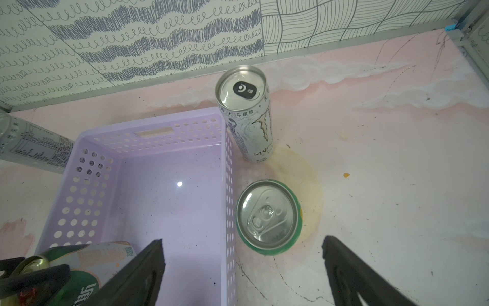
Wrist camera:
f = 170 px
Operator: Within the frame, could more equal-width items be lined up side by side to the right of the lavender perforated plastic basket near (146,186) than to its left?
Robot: yes
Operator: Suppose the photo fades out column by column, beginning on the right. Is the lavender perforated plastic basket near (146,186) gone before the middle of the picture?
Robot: no
